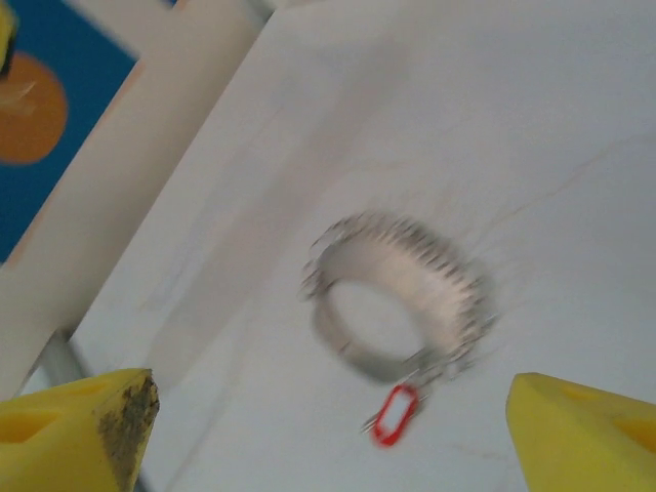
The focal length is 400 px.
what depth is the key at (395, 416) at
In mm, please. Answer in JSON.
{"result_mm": 303}
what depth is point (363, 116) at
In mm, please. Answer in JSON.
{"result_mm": 480}
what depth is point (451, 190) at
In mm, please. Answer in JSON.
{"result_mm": 364}
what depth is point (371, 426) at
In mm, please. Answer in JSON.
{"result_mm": 312}
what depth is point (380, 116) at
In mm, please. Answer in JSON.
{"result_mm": 461}
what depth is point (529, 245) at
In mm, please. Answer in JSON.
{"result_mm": 302}
